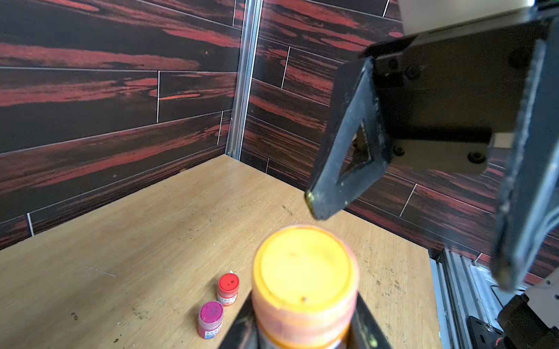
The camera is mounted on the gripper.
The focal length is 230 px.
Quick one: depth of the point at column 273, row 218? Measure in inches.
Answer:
23.3 in.
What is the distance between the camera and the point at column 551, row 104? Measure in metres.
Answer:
0.063 m.
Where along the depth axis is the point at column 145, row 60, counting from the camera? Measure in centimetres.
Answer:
46.5 cm.
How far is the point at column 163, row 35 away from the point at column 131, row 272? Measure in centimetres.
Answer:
41.4 cm.
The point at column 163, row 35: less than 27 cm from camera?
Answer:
No.
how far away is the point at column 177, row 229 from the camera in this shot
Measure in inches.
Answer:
19.7 in.
